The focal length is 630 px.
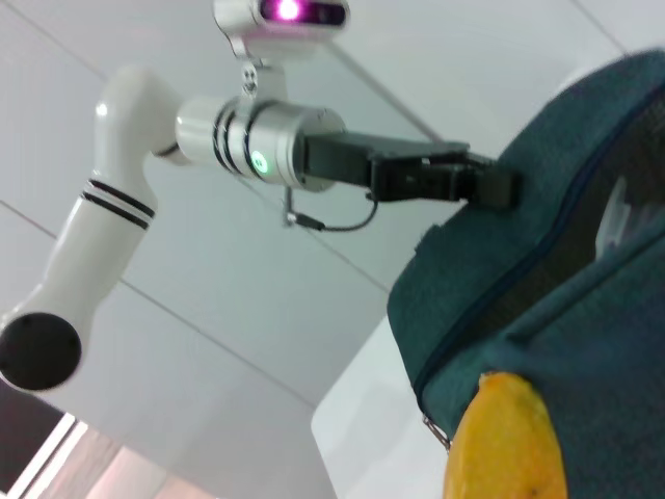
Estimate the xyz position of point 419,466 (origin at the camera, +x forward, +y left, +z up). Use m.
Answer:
(0.590, -0.074, -0.200)

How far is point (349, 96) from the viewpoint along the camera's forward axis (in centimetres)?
134.1

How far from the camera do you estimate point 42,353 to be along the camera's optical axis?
1.520 ft

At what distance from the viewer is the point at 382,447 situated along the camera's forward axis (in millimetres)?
661

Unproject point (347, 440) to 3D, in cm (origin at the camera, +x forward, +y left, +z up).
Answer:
(72.7, -0.9, -21.7)

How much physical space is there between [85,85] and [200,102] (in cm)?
95.2

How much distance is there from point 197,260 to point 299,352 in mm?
353

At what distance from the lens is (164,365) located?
155.0 centimetres

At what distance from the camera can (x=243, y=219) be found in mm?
1453

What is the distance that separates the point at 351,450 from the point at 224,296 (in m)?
0.870

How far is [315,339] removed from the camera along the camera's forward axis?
1.589 meters

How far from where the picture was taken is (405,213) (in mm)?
1515

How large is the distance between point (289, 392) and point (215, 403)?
189 millimetres

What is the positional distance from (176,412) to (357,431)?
1.006m

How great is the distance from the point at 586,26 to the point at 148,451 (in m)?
1.418

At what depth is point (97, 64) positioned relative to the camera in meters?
1.250

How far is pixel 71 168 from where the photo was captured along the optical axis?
1.322 m

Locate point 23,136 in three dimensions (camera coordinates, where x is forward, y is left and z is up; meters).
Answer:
(1.288, 0.641, 0.233)
